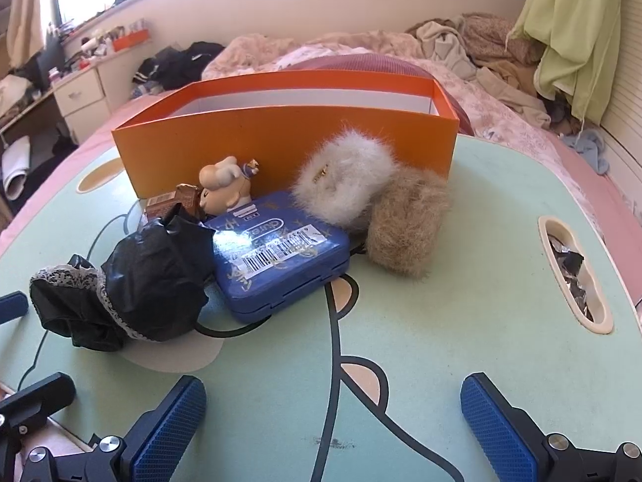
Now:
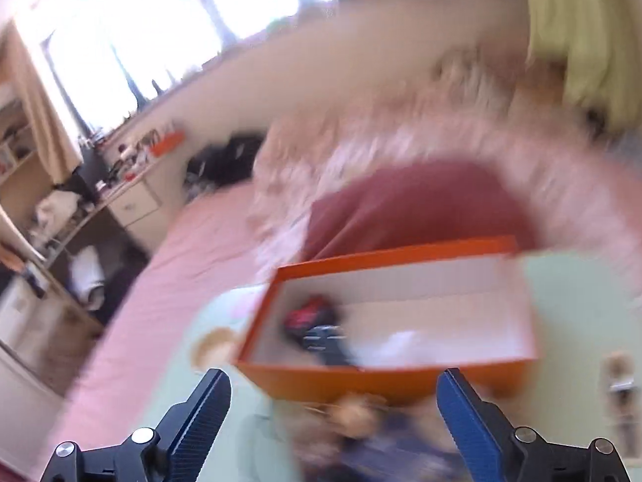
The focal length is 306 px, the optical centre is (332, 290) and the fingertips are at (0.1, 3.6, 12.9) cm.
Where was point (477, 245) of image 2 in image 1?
[410, 82]
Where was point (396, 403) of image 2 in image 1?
[275, 183]
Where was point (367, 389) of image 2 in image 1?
[247, 153]
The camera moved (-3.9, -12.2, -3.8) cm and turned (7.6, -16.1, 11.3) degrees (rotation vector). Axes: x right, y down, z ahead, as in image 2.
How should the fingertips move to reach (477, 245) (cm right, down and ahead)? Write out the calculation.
In image 1: (410, 82)
Lens distortion: too large to triangulate
Depth ≈ 24.2 cm
Right of the camera ≈ 12.5 cm
Down from the camera ≈ -3.9 cm
Offset = (right, down, depth) − fingertips = (12.5, -3.9, 24.2) − (0.1, 3.6, 12.9) = (12.4, -7.5, 11.3) cm
Between the fingers? no
